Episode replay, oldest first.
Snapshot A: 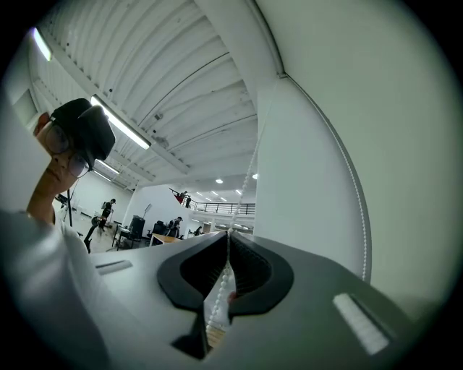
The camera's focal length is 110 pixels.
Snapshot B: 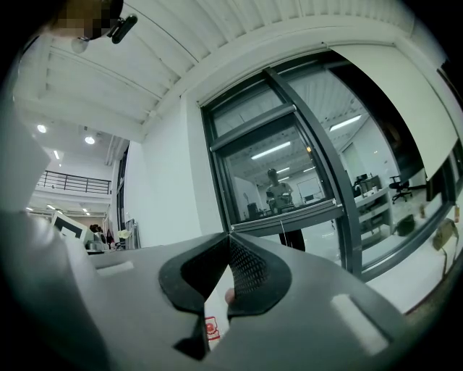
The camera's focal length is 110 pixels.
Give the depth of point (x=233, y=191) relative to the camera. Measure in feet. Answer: approx. 3.1 feet
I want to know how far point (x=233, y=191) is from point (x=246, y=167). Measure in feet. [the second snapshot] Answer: approx. 0.7 feet
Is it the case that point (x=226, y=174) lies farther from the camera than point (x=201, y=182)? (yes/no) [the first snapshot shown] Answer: no
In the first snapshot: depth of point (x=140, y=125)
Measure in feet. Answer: approx. 4.4 feet
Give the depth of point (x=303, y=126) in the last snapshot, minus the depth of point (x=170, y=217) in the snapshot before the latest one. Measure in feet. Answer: -11.5 feet
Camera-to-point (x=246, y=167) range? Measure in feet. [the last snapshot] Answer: approx. 3.0 feet
